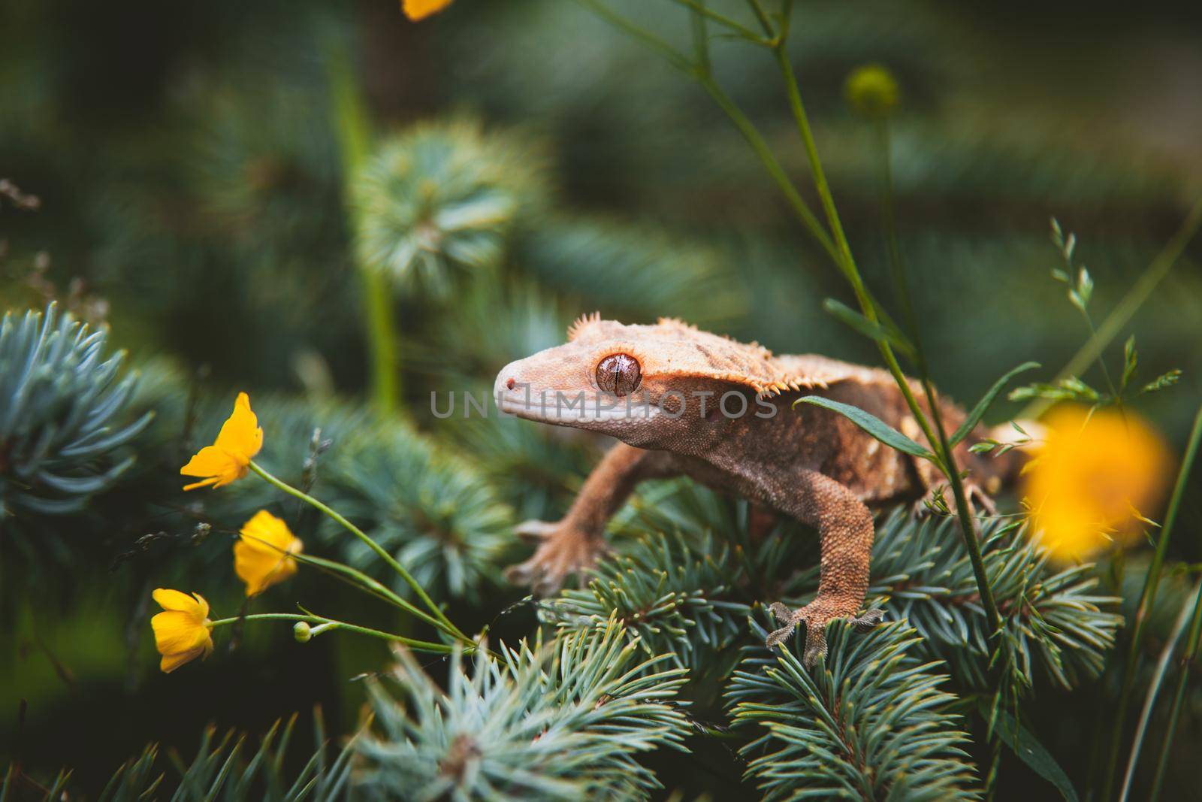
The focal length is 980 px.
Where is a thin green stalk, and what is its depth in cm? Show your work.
Location: (372, 280)
Opposite edges: (336, 46), (391, 410)
Size in pixels = sqrt((391 - 336)^2 + (410 - 46)^2) = 368 px
Actual size ≈ 6.0 cm
Depth = focal length * actual size / size in pixels = 980 * 6.0 / 368 = 16.0 cm
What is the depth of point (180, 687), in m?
0.14
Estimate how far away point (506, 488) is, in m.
0.14
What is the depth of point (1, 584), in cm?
10.8
